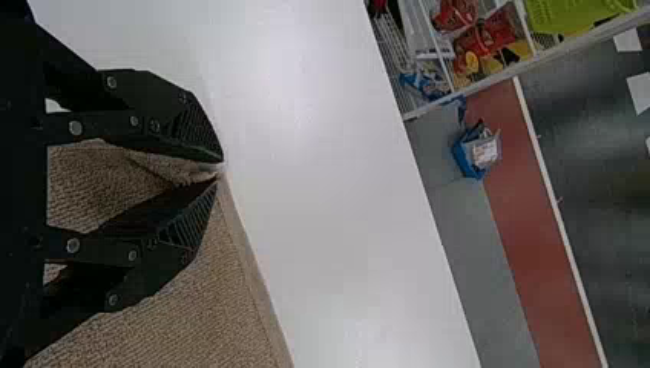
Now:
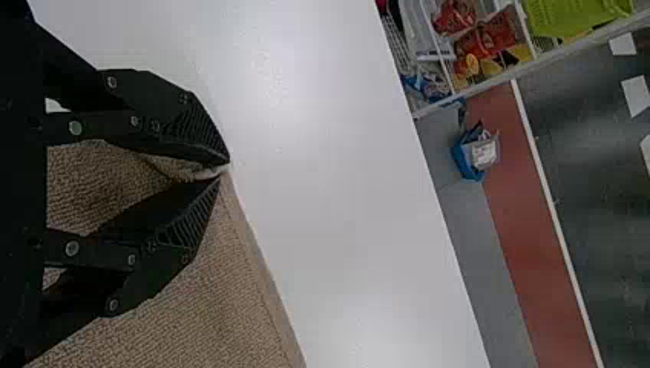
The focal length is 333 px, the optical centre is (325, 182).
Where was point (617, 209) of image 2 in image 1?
[621, 207]
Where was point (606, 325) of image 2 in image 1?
[610, 325]
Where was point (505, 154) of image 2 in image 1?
[506, 152]
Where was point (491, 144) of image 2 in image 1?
[492, 143]
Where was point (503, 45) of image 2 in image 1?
[503, 42]
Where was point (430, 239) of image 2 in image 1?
[412, 240]
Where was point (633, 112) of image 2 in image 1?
[639, 109]
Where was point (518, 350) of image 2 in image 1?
[520, 349]
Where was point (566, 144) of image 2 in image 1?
[569, 142]
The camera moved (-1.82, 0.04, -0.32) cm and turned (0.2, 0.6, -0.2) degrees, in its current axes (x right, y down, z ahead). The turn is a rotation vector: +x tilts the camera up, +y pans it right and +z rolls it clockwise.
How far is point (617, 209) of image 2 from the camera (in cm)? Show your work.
Match in image 1: (621, 207)
Lens distortion: small
With the camera's turn undone = (621, 207) rotated by (-0.2, -0.6, 0.2) degrees = (615, 209)
Parallax in x = 615 - 617 = -2 px, too small to triangulate
Depth ≈ 297.2 cm
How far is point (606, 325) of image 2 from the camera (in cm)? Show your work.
Match in image 1: (610, 325)
Lens distortion: small
With the camera's turn undone = (610, 325) rotated by (-0.2, -0.6, 0.2) degrees = (604, 326)
Parallax in x = 604 - 606 = -2 px, too small to triangulate
Depth ≈ 239.8 cm
